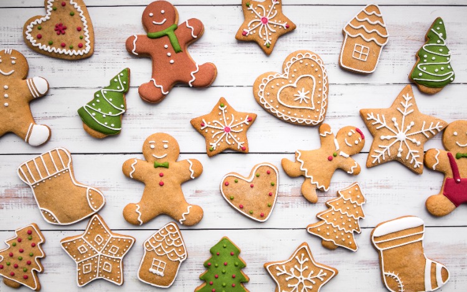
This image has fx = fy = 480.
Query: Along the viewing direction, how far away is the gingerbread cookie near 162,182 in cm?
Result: 50.4 cm
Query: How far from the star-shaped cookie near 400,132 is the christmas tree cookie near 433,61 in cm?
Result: 8.5 cm
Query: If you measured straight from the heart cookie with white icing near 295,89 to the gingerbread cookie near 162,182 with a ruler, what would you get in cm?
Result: 17.3 cm
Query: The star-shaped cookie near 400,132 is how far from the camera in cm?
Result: 52.0 cm
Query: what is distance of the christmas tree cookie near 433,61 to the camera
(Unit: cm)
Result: 52.2 cm
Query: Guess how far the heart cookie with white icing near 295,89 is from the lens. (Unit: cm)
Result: 51.8 cm
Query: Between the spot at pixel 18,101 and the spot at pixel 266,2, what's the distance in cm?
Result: 28.2 cm
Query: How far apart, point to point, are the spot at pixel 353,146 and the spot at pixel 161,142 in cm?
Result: 20.5 cm
